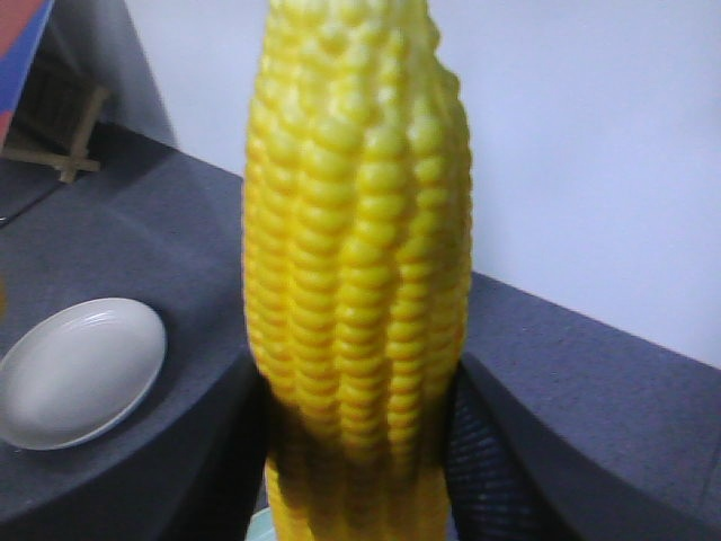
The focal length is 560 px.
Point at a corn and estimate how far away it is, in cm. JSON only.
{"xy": [356, 222], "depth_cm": 7.8}
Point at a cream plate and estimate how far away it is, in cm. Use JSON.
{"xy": [81, 371], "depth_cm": 65.0}
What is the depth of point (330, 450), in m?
0.079
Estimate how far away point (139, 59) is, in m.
0.873
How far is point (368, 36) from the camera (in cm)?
7.1
